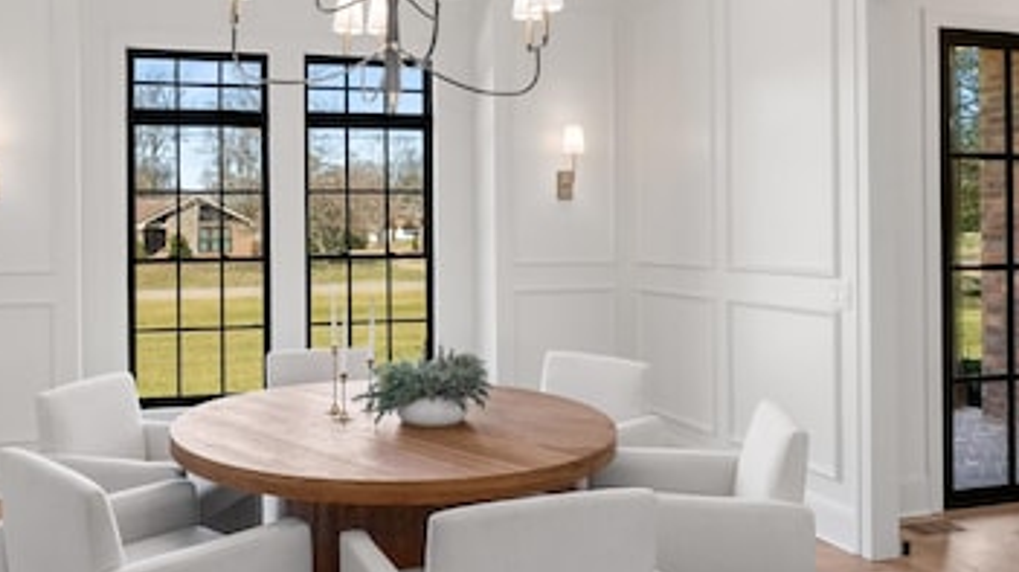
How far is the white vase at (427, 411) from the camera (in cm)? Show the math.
Edge pixels: (396, 414), (467, 412)
Real size ≈ 21.7 cm
Size in the image = √((467 - 396)² + (414 - 412)²) = 71 px
Focal length ≈ 920 px
Distance = focal length × real size / size in the image = 920 × 21.7 / 71 = 281.2 cm
